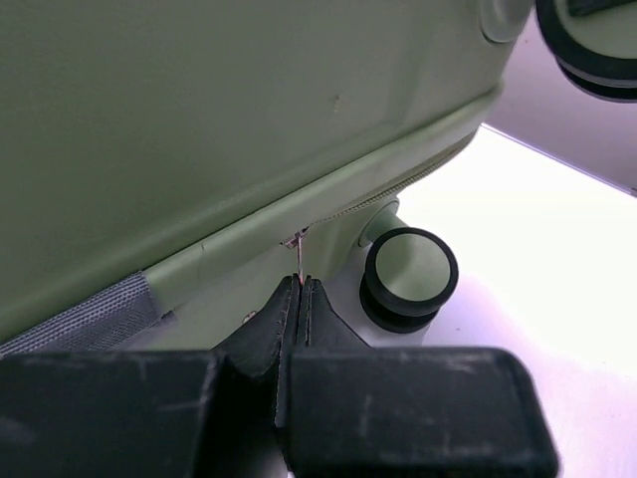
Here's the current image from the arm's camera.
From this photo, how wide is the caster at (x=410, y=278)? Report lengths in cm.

I'd put it at 5.1 centimetres.

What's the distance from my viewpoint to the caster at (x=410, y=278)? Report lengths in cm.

I'd say 22.7 centimetres.

